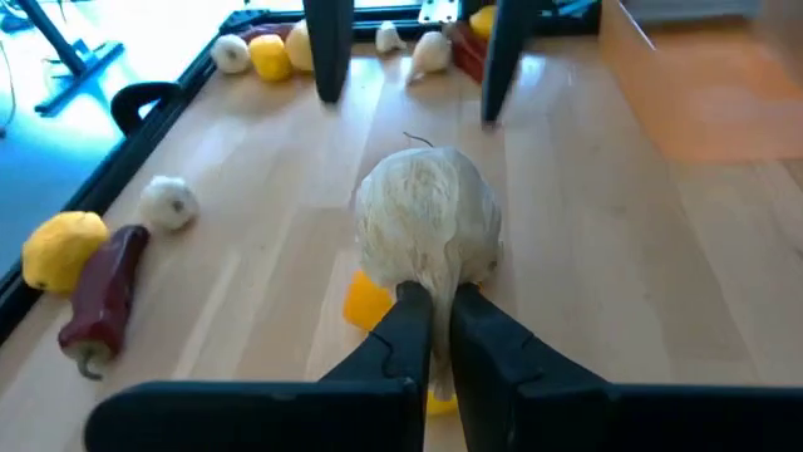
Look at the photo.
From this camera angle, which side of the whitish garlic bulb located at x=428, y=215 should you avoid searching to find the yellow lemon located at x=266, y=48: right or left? right
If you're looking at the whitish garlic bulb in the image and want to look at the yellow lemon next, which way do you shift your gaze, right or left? left
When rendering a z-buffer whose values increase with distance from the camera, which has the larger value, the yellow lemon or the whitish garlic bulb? the yellow lemon
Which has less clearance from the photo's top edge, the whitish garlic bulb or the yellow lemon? the yellow lemon
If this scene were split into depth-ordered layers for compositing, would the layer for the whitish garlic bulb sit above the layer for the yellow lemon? yes
